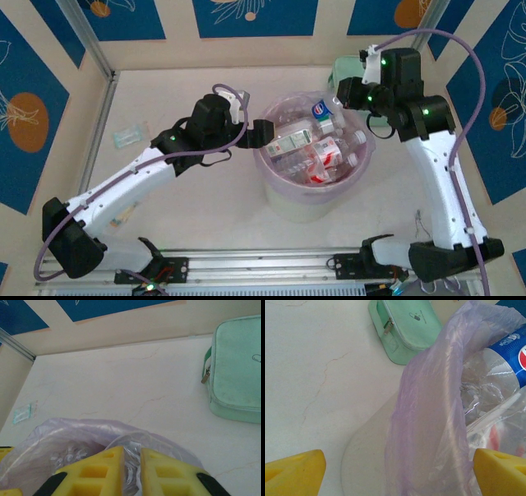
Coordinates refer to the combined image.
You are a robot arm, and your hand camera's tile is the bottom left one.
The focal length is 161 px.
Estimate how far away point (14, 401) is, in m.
0.809
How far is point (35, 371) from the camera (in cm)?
79.0
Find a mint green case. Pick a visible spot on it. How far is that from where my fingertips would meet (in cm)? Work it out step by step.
Where the fingertips would meet: at (132, 455), depth ≈ 9.4 cm
Mint green case: at (238, 377), depth ≈ 35.5 cm
Ahead = object depth − fingertip depth = 35.5 − 9.4 = 26.1 cm
Right of the fingertips ≈ 24.3 cm
Down from the fingertips ≈ -7.9 cm
Straight-line distance = √(ahead² + right² + down²) = √(26.1² + 24.3² + (-7.9)²) = 36.5 cm
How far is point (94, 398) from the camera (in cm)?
58.8
